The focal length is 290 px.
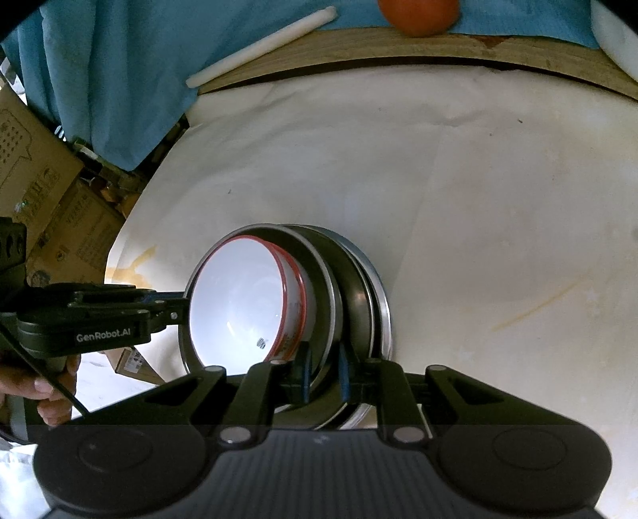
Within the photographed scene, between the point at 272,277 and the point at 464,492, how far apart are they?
0.459 feet

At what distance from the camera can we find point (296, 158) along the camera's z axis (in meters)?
0.289

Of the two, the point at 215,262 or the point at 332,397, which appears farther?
the point at 215,262

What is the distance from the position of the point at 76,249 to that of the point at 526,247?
570 mm

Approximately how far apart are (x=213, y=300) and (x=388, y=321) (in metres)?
0.106

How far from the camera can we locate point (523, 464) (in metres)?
0.038

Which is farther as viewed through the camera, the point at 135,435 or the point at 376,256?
the point at 376,256

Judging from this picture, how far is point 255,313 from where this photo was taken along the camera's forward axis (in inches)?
6.41

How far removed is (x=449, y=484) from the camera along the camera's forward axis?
39 millimetres

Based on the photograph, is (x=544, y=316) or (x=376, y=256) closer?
(x=544, y=316)

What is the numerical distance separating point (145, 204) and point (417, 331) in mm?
415

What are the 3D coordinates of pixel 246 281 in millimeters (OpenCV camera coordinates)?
(-43, 2, 170)

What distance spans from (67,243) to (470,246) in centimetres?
53.3

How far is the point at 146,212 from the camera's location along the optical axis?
38.4 cm

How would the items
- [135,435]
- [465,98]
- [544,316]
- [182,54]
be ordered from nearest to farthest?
[135,435] → [544,316] → [465,98] → [182,54]

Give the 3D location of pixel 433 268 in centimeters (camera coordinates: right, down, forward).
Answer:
(7.7, -0.6, 19.4)

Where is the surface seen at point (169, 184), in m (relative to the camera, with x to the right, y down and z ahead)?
(-0.225, -0.139, 0.389)

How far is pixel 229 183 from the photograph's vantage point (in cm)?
32.7

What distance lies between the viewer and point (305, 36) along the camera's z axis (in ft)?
0.864

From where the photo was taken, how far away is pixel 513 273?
0.166 m

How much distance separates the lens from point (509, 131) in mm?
190

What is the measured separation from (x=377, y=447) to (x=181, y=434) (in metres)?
0.041

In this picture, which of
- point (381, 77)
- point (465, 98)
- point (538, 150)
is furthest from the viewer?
point (381, 77)
